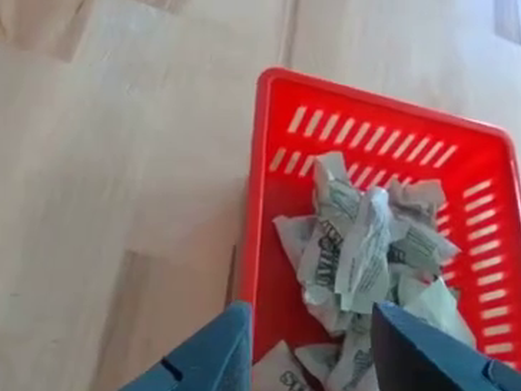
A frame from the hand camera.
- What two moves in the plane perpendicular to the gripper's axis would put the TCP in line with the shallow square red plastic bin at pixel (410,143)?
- right 4.5 centimeters, up 2.7 centimeters
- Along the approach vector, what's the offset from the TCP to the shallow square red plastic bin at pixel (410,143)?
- 10.5 centimeters
